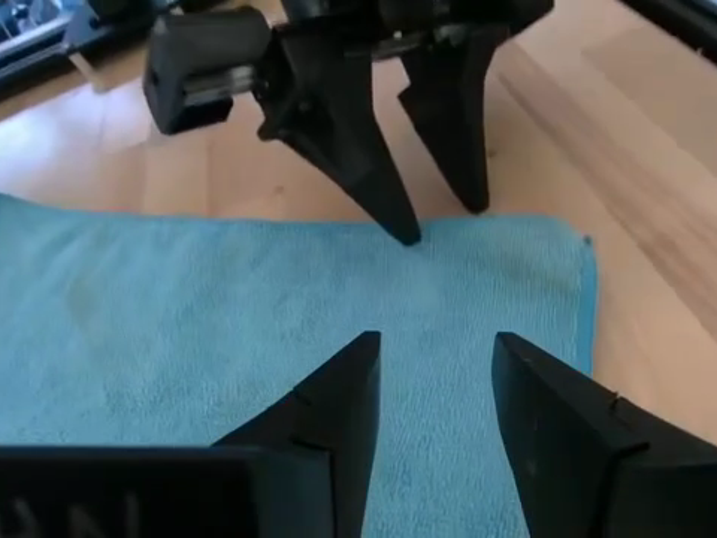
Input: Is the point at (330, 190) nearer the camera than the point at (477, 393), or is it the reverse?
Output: the point at (477, 393)
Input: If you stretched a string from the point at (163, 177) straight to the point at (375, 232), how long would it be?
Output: 17.4 cm
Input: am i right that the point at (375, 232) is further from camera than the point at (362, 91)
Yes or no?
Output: yes
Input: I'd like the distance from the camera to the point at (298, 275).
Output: 24.2 cm
